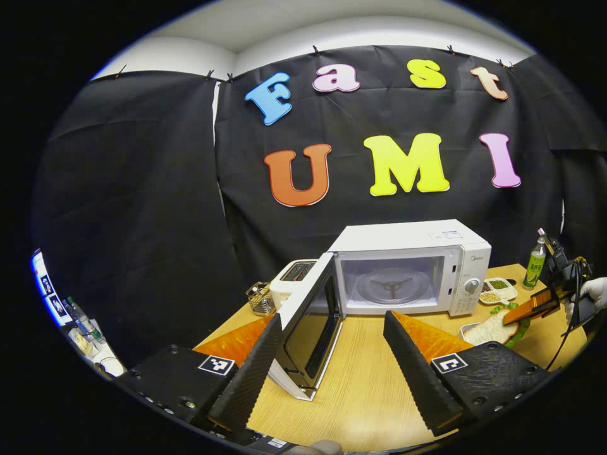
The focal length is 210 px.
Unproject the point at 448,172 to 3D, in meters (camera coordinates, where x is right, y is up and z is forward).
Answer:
(0.574, 0.260, 0.634)

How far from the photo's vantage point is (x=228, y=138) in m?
0.860

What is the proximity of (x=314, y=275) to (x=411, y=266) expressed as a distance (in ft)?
1.298

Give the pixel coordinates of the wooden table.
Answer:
(363, 391)

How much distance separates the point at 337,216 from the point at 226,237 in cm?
51.4

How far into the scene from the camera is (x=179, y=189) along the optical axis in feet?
2.401

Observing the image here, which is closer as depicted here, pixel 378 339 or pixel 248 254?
pixel 378 339

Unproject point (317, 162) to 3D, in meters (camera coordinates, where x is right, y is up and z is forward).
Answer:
(0.049, 0.306, 0.794)

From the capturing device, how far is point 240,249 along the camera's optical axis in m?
0.931

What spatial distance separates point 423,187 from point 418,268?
376 millimetres

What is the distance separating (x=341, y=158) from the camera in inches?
30.24

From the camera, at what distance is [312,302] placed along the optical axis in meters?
0.327

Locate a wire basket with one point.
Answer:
(259, 297)

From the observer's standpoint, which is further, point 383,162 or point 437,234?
point 383,162

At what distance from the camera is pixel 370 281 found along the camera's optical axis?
60.4 centimetres

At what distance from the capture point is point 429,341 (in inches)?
3.19

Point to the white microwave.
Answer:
[414,263]

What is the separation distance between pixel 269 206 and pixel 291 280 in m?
0.458

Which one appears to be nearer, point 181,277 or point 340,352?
point 340,352

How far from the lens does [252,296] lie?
57.8cm

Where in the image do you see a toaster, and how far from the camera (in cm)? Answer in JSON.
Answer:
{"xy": [294, 277], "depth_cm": 52.5}
